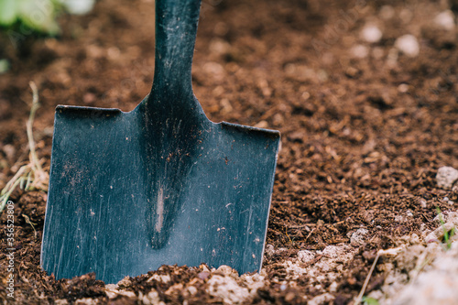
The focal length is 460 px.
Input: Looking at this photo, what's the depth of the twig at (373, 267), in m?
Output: Roughly 0.358 meters.
